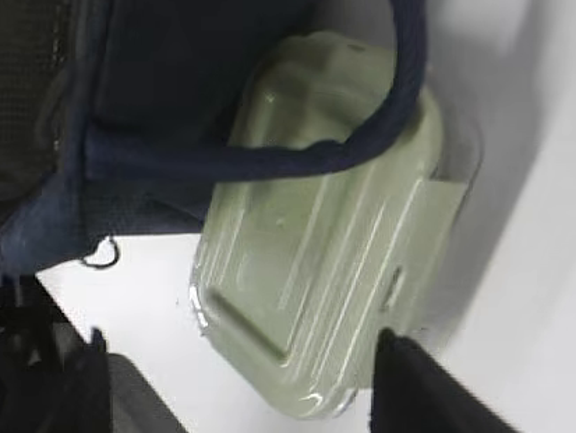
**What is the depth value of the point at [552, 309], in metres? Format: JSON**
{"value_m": 0.261}

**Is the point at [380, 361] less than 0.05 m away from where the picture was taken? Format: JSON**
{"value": false}

